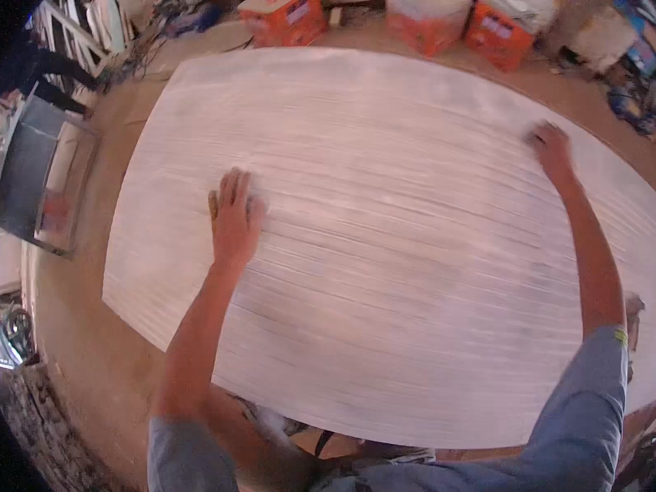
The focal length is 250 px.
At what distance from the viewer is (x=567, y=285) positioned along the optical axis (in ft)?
1.009

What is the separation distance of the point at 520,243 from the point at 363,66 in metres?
0.442

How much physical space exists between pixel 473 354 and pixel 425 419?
0.151m

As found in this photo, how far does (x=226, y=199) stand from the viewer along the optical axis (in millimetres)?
402

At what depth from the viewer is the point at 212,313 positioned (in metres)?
0.327

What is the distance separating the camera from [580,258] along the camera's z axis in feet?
0.757

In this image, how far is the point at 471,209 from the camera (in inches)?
13.91

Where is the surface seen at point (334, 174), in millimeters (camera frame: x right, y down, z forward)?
(9, -116, 397)

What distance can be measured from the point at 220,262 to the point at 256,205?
0.370 feet

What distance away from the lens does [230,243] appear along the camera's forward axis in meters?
0.391

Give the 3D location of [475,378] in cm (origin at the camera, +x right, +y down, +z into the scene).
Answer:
(24.7, 23.0, 33.2)

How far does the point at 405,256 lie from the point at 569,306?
36.3cm

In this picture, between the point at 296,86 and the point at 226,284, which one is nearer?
the point at 226,284

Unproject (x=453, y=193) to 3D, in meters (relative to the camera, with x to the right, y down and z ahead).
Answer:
(0.199, -0.083, 0.360)

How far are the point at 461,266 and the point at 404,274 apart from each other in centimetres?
9.1

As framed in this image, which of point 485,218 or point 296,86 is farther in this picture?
point 296,86

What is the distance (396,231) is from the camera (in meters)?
0.372

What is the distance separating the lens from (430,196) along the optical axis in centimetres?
36.8

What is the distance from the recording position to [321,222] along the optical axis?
394 millimetres

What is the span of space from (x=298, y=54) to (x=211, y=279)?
49.0 cm

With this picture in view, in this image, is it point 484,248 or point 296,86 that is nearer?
point 484,248
